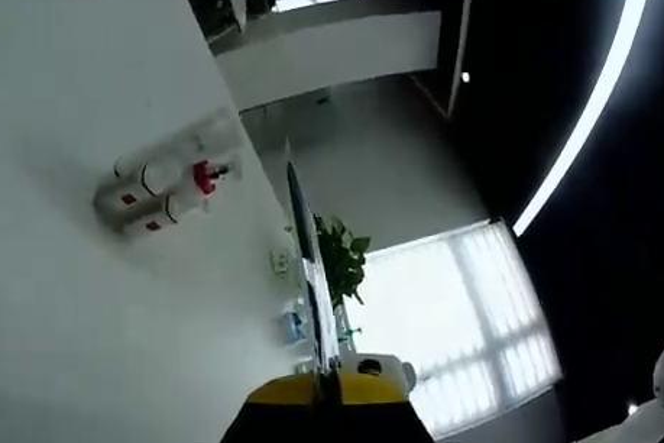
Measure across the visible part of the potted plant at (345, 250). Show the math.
True size ≈ 35.4 cm
Edge pixels: (339, 219), (356, 299)
Size in pixels = √((356 − 339)² + (299 − 219)²) = 82 px
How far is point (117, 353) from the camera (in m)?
0.254
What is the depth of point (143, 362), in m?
0.292
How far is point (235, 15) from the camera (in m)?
1.785
